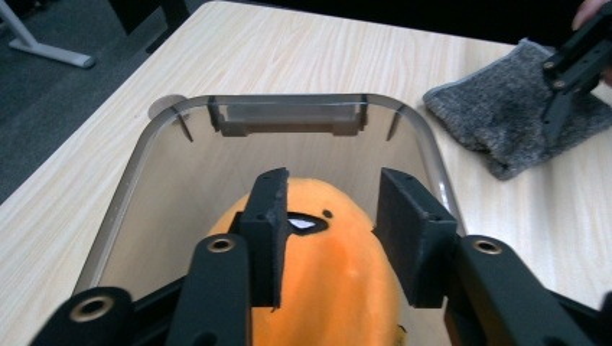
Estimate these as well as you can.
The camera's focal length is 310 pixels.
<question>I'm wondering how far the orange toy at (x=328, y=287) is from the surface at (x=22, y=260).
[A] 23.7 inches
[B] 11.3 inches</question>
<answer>B</answer>
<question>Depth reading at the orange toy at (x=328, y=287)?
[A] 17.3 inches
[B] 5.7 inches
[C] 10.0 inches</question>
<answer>B</answer>
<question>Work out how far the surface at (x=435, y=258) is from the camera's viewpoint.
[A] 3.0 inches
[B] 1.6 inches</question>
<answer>A</answer>
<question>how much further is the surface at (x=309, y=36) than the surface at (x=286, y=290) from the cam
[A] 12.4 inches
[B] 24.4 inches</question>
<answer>A</answer>
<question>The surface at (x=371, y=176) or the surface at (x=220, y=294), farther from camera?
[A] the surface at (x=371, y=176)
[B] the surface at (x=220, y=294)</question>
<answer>A</answer>
